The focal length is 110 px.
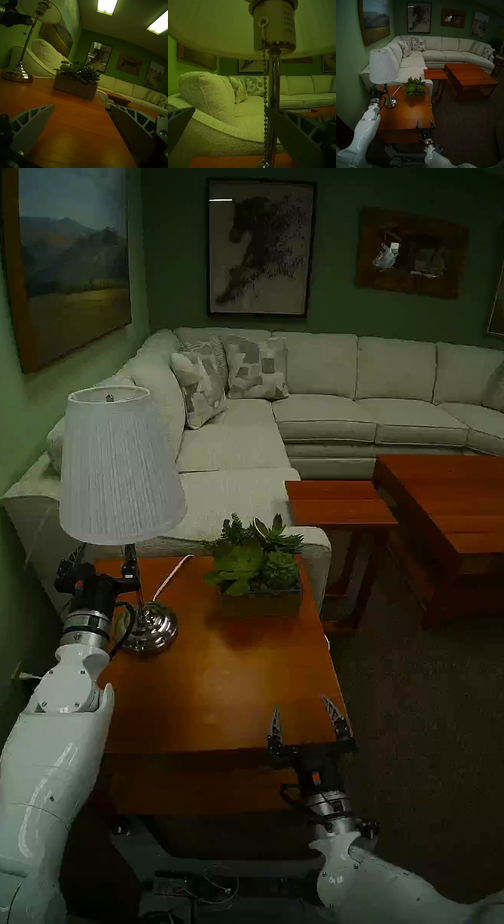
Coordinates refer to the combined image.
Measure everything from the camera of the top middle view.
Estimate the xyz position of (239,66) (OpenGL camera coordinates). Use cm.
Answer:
(-29.3, 44.0, -278.0)

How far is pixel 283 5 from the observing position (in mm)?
104

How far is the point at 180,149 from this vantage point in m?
0.383

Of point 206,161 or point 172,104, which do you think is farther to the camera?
point 172,104

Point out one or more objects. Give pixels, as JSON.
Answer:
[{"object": "string", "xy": [265, 94]}]

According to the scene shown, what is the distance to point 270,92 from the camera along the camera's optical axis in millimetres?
122

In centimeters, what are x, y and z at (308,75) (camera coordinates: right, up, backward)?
(154.1, 22.8, -308.9)

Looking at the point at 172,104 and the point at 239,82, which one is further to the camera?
the point at 239,82

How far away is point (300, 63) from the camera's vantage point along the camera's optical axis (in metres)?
3.036

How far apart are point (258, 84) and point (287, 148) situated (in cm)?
229.8

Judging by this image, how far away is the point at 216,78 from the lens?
68.9 cm

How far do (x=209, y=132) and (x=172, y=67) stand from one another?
511 mm

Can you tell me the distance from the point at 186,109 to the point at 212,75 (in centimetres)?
61.0

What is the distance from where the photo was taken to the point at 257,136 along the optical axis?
485 mm

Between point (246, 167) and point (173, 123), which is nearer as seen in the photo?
point (173, 123)

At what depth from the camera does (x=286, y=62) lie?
2.972 meters

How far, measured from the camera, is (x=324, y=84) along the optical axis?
281.0 cm

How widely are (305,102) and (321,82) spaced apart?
1.015m
